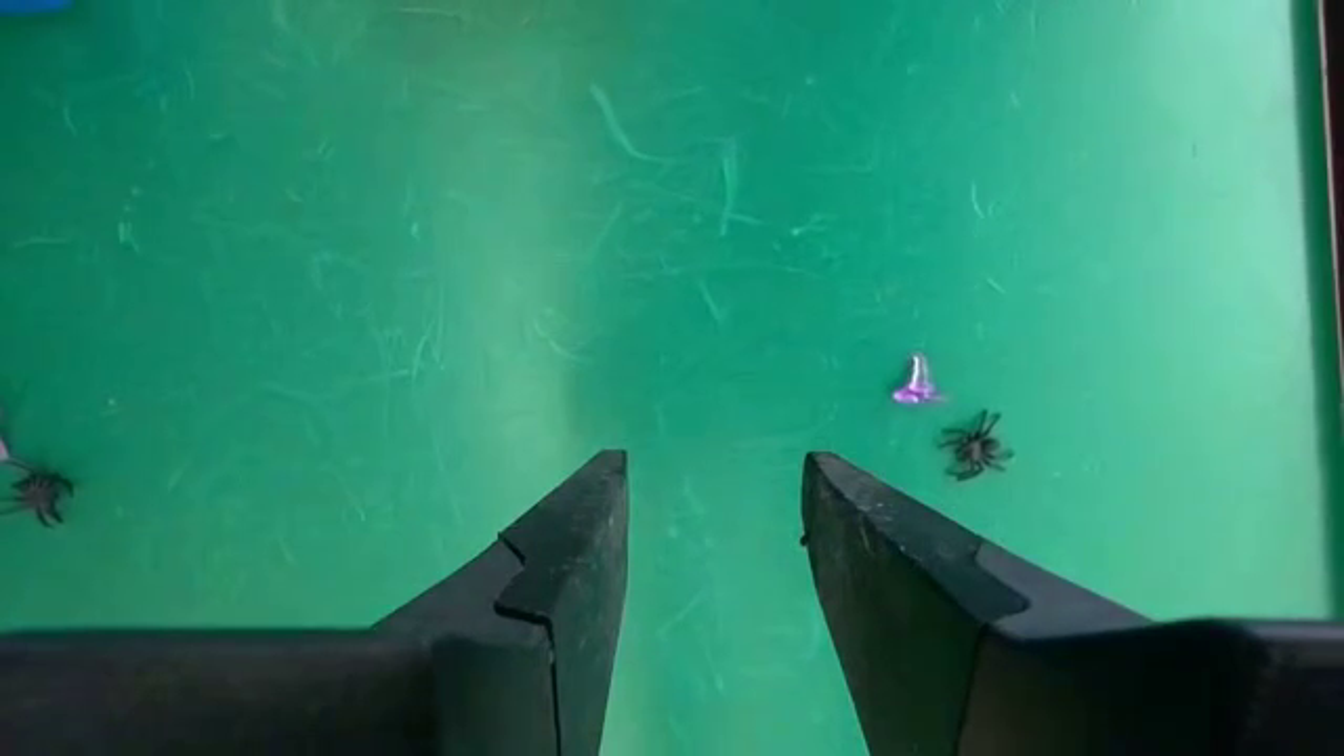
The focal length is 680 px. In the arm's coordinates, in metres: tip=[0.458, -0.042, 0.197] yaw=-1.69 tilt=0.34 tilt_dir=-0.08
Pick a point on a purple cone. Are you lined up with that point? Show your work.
Purple cone: pixel (916, 383)
Where the gripper would land: (701, 413)
Offset right in the picture ≈ 0.097 m
Offset up in the picture ≈ 0.014 m
Picture right, in the arm's axes = (cos(yaw), sin(yaw)) = (cos(-1.69), sin(-1.69)) = (-0.119, -0.993)
Picture up, in the arm's axes = (-sin(yaw), cos(yaw)) = (0.993, -0.119)
Move = offset right · picture right + offset up · picture up = 0.097 · (-0.119, -0.993) + 0.014 · (0.993, -0.119) = (0.002, -0.098) m
Target = tip + move = (0.458, -0.042) + (0.002, -0.098) = (0.460, -0.140) m
Distance to move = √(0.002² + (-0.098)²) = 0.098 m
Lined up (within 0.02 m)? 0.098 ≥ 0.02, so no
